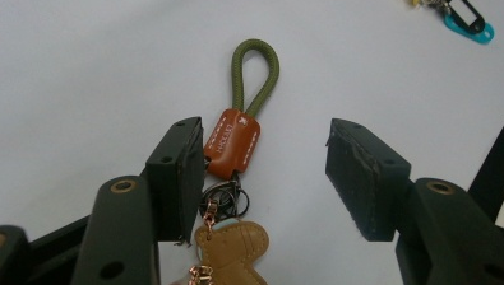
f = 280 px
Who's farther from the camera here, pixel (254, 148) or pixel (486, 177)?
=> Pixel (486, 177) is further.
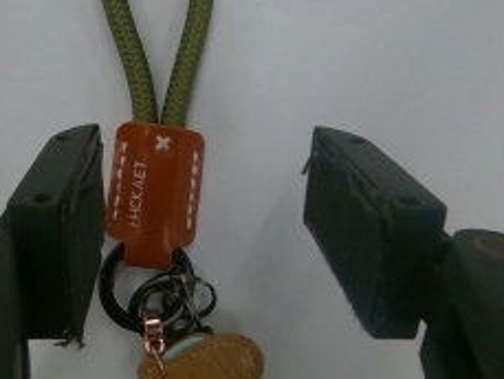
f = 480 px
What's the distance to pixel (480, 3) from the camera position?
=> Pixel (480, 3) sits about 16.0 cm away.
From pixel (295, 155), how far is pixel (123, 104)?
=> Straight line: 5.5 cm.
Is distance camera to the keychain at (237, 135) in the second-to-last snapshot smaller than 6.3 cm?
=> No
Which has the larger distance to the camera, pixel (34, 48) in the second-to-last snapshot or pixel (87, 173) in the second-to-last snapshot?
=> Pixel (34, 48) in the second-to-last snapshot is deeper.
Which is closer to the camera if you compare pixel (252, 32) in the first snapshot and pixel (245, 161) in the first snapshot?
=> Pixel (245, 161) in the first snapshot is closest.
